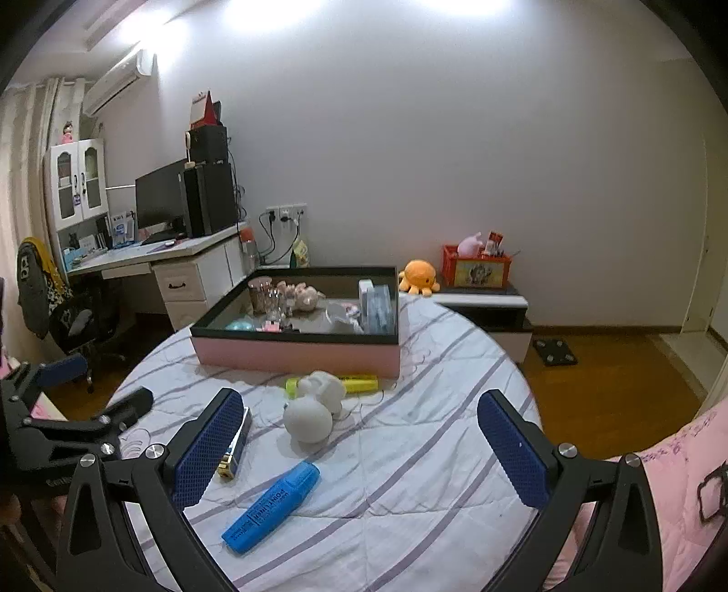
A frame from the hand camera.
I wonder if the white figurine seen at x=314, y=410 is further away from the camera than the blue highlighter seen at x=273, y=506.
yes
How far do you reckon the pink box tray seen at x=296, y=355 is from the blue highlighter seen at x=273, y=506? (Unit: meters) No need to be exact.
0.18
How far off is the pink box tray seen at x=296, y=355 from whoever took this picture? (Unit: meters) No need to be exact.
0.33
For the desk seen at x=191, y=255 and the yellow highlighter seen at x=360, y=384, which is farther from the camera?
desk
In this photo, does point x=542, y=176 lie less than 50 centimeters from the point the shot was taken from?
no
